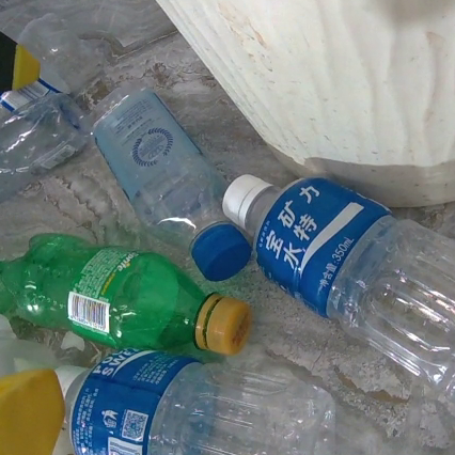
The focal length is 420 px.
For a person standing opposite the camera and facing it, which side of the blue-labelled bottle @ (x=135, y=422) is the white-capped bottle @ (x=370, y=262) on from their point of view, right or left?
(a) right (b) left
Answer:
b
Which side of the blue-labelled bottle @ (x=135, y=422) is its near side to the gripper, left or right, as the camera sees it?
(a) left (b) right
Answer:
b
In a 180-degree rotated copy of this photo, is the gripper to the left of the white-capped bottle @ (x=370, y=262)?
(a) yes (b) no
Answer:
b
